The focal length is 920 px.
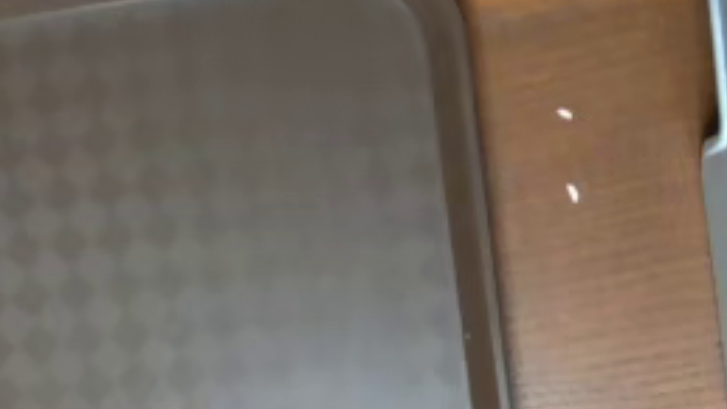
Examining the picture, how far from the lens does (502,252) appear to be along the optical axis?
319 millimetres

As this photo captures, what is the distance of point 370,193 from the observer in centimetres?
32.2

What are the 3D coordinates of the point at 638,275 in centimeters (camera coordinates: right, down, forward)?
(9.5, 2.5, 31.3)

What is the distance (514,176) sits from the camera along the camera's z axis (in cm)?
31.7

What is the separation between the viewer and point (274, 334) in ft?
1.07

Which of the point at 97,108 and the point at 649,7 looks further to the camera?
the point at 97,108

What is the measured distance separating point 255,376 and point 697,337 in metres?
0.16

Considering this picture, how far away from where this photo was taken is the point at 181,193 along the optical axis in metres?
0.33

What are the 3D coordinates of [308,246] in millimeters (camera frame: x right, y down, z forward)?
(-19, 15, 325)

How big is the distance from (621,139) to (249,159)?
0.425 ft

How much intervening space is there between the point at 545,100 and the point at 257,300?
0.12 metres

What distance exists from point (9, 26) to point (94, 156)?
0.185ft

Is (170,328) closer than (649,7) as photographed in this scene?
No

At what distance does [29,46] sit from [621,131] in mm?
213

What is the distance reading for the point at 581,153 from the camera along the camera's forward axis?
0.31 metres

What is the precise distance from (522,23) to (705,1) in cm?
6.1

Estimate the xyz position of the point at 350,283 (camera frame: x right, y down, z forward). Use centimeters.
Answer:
(-0.4, 2.8, 32.3)

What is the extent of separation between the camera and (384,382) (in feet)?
1.06

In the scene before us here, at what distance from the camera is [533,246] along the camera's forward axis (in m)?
0.32

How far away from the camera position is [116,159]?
33.4 cm
